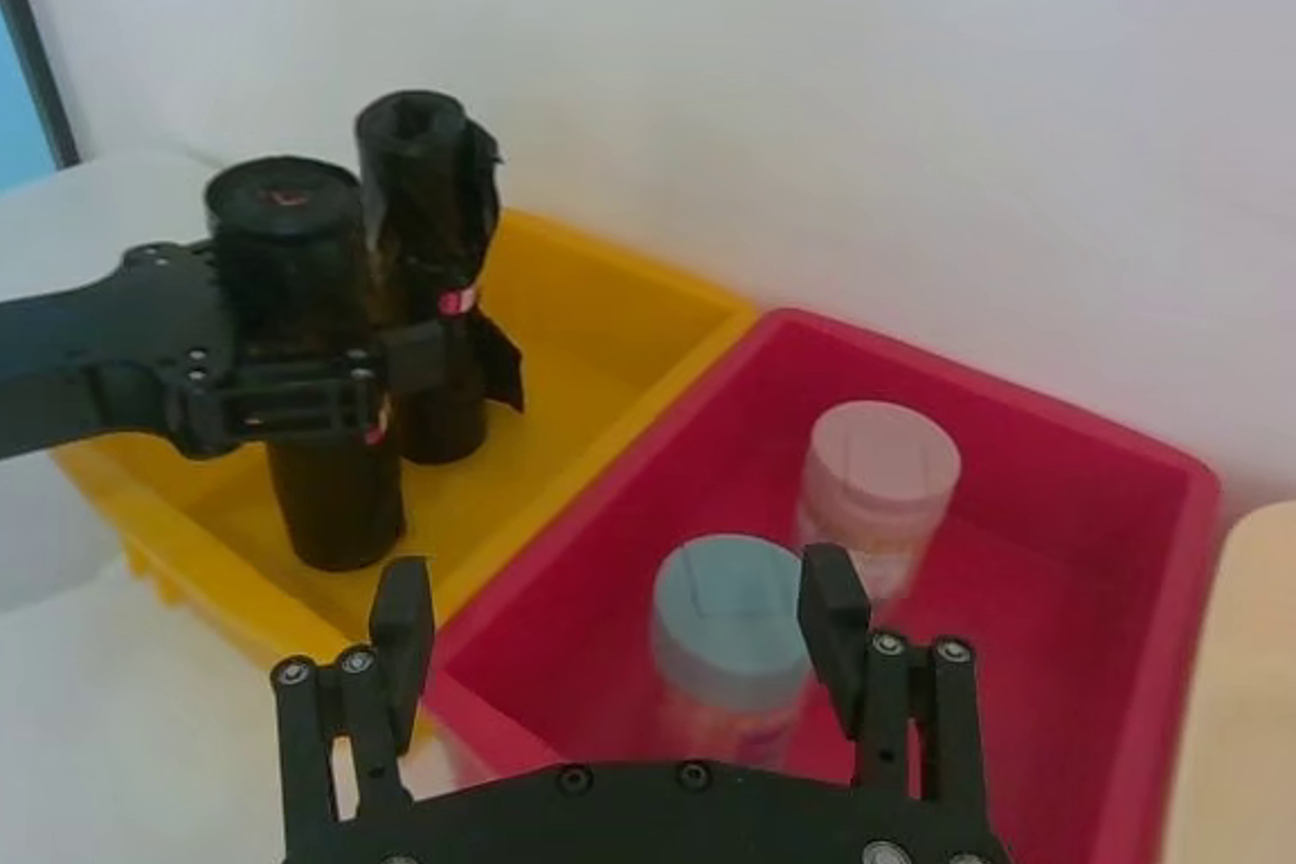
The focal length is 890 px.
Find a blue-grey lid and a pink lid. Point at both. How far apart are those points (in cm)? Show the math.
Blue-grey lid: pixel (727, 642), depth ≈ 23.8 cm
Pink lid: pixel (878, 455), depth ≈ 29.9 cm
Difference across the image ≈ 7.6 cm
Depth difference = 29.9 - 23.8 = 6.1 cm
Distance = √(difference across the image² + depth difference²) = √(7.6² + 6.1²) = 9.7 cm
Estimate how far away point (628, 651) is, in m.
0.33
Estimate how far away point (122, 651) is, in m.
0.33
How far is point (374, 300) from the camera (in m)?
0.27
